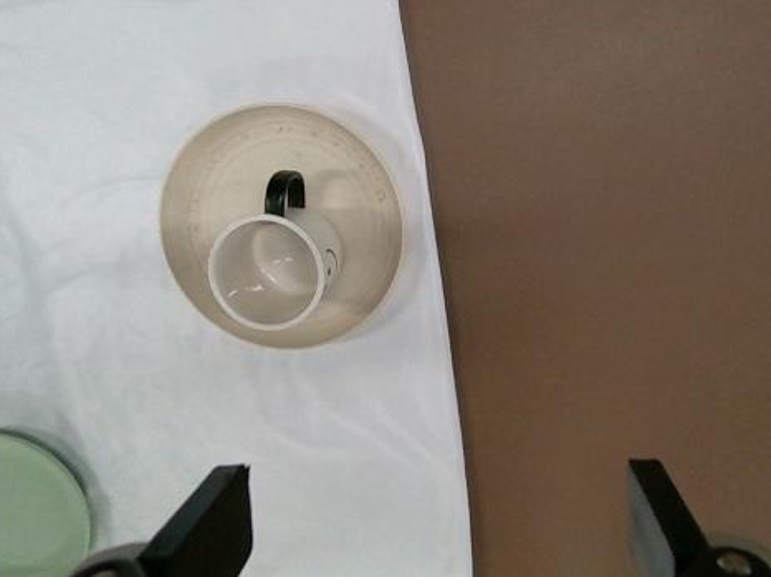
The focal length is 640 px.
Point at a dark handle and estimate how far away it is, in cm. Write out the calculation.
Pixel: (285, 189)
Edge pixels: (285, 171), (285, 214)
Size in pixels = 214 - 171 = 43 px
Physical size: about 3.7 cm
Depth = focal length * physical size / size in pixels = 640 * 3.7 / 43 = 55.1 cm
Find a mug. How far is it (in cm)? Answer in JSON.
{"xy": [273, 267], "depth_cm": 60.5}
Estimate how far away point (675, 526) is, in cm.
11.7
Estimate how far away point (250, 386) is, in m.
0.630
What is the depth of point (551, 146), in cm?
58.2
